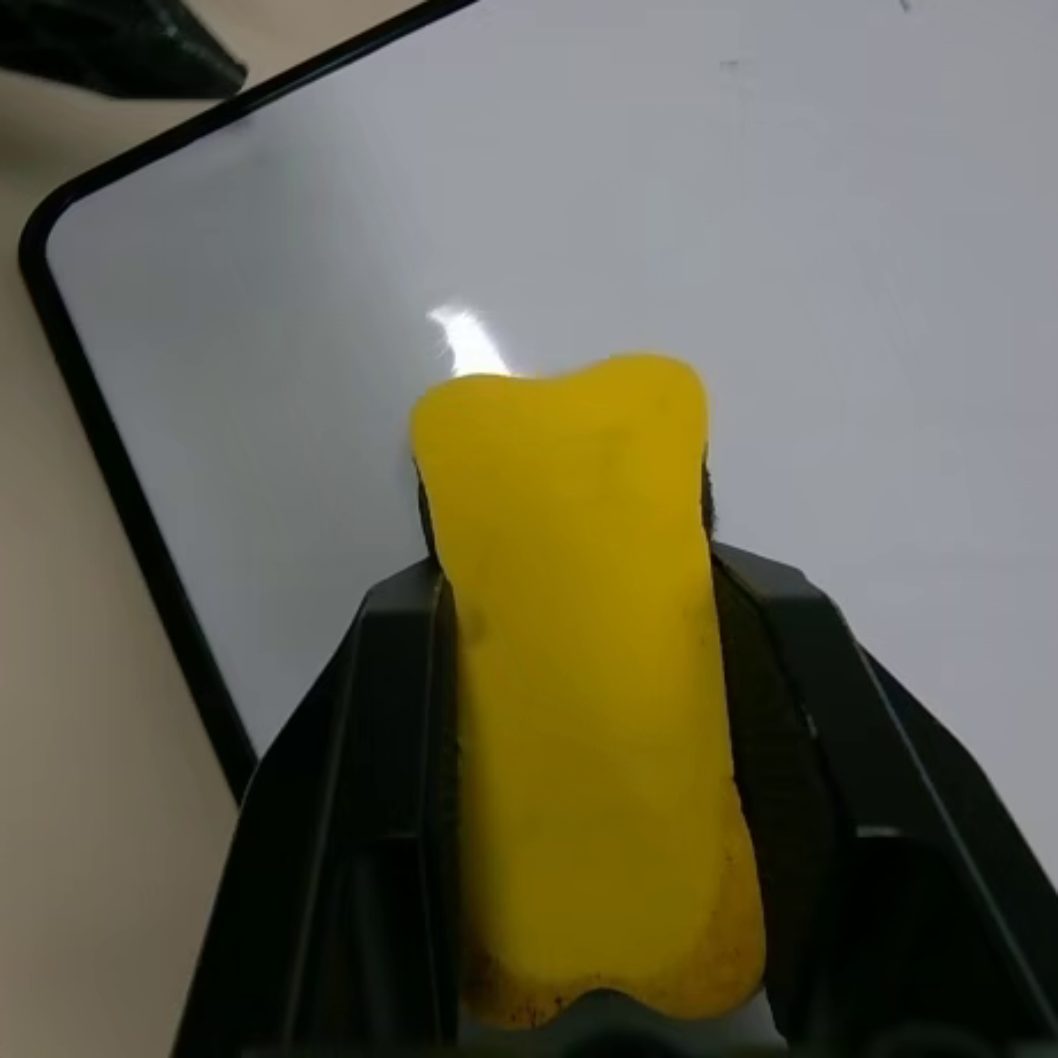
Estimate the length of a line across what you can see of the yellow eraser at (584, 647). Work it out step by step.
Physical size ≈ 6.0 cm
Edges: (559, 379), (616, 988)
Size in pixels = √((616 - 559)² + (988 - 379)²) = 612 px
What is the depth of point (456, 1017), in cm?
7.0
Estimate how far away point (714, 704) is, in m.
0.08
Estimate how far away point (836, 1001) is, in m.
0.07
